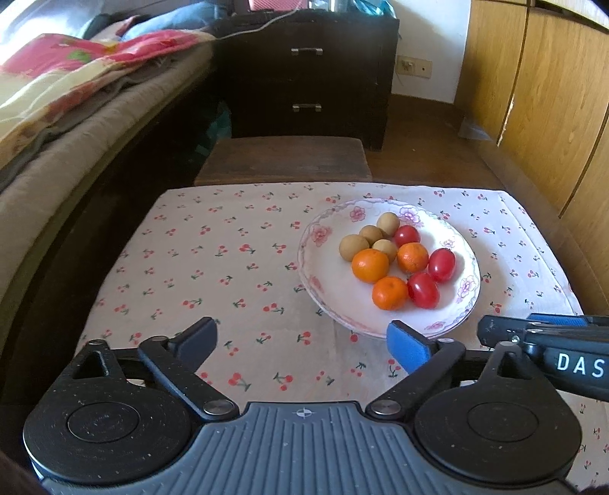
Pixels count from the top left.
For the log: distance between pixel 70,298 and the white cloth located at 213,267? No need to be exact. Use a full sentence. Taking depth into account, pixel 70,298 and the white cloth located at 213,267 are 0.18 metres apart.
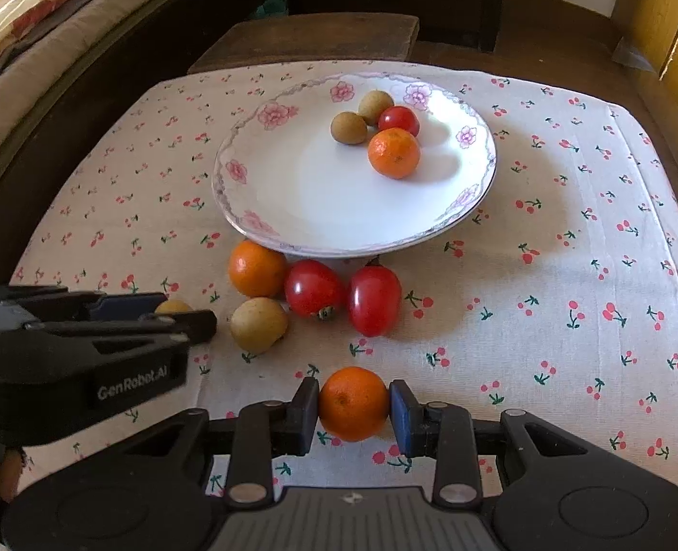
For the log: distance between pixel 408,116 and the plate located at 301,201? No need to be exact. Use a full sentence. Taking depth into account, pixel 408,116 and the plate located at 301,201 are 0.10 metres apart.
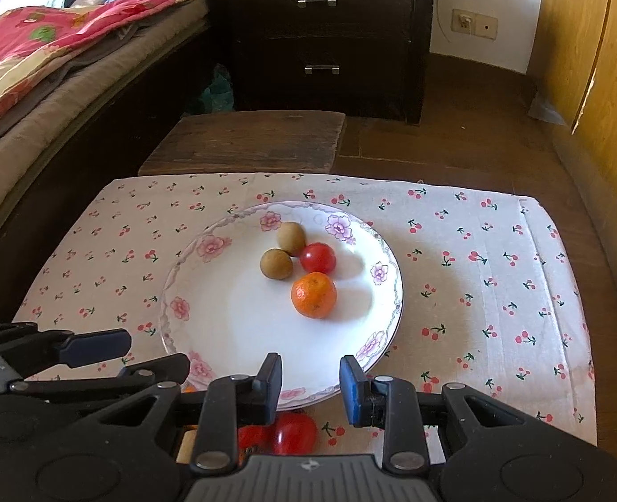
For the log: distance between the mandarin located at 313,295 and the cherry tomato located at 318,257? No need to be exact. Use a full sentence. Taking depth into account, the mandarin located at 313,295 and the cherry tomato located at 318,257 are 0.04 metres apart.
